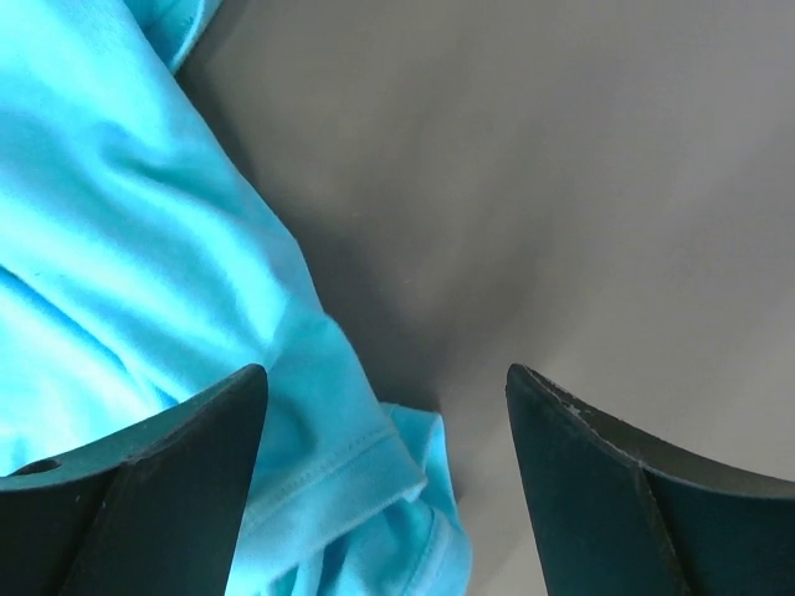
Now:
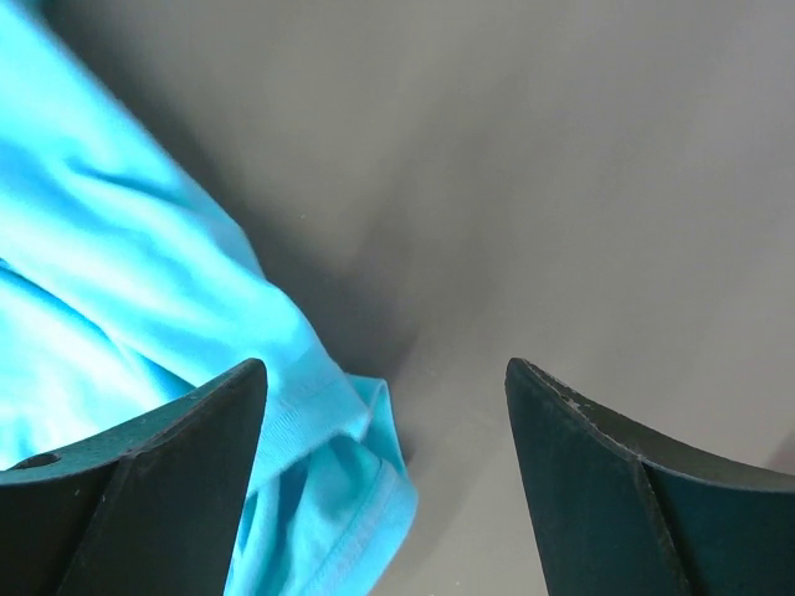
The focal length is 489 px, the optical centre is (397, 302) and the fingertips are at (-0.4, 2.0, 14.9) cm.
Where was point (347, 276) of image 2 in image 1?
[400, 293]
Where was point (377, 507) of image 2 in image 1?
[429, 576]
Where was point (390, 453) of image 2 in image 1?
[443, 501]
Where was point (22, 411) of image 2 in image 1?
[22, 431]
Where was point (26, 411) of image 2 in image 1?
[26, 431]
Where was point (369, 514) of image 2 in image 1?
[420, 586]
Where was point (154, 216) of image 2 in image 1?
[196, 222]
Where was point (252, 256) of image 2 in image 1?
[308, 279]
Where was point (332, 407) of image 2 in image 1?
[382, 473]
